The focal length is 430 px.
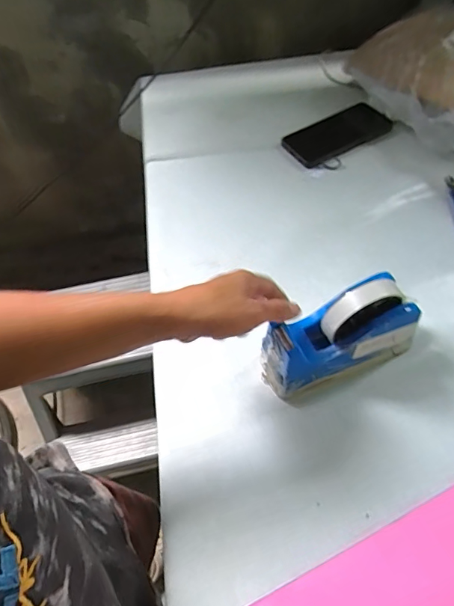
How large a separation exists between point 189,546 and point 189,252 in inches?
14.07

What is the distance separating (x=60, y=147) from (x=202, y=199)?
0.638 meters

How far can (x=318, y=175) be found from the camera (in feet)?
2.130

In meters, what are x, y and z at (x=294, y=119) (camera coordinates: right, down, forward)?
(0.113, -0.310, 0.719)

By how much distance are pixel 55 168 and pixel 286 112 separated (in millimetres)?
683

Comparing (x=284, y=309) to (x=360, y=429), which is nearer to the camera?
(x=284, y=309)

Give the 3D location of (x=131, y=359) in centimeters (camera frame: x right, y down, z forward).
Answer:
(-21.4, 12.6, 96.1)

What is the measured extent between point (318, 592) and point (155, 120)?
717 millimetres

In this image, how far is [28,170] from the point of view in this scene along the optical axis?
1.124 meters

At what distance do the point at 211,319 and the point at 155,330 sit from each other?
44 millimetres

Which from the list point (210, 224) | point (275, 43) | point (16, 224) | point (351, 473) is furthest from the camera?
point (16, 224)

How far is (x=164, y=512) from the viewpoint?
1.323ft

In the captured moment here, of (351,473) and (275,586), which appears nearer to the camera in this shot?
(275,586)

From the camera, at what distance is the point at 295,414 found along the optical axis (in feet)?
1.491

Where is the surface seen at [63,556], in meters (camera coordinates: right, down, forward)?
(-0.087, 0.134, 0.228)

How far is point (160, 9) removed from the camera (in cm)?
82.9

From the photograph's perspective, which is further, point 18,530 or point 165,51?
point 165,51

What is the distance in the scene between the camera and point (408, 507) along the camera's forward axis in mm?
398

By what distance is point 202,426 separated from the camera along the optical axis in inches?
17.89

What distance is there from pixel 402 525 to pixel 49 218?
1.181 metres

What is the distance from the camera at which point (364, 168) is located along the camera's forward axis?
65.0 cm

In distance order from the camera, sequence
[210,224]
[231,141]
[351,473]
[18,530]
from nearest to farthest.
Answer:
[18,530] → [351,473] → [210,224] → [231,141]

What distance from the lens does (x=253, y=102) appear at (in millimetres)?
771
